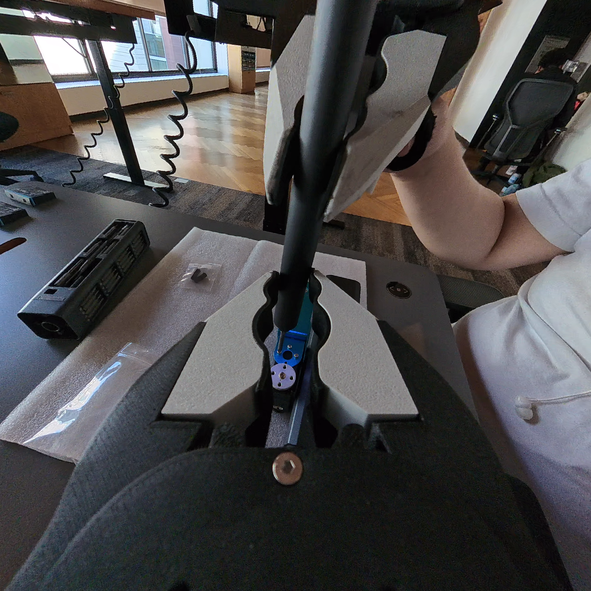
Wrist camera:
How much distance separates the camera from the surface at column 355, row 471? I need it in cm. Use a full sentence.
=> The scene depth at the surface at column 355, row 471 is 5.0 cm.
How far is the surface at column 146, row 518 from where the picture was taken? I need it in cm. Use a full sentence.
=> The surface at column 146, row 518 sits 4.4 cm from the camera.
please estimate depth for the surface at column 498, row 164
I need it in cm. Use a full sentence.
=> Relative to the camera, the surface at column 498, row 164 sits at a depth of 289.3 cm.
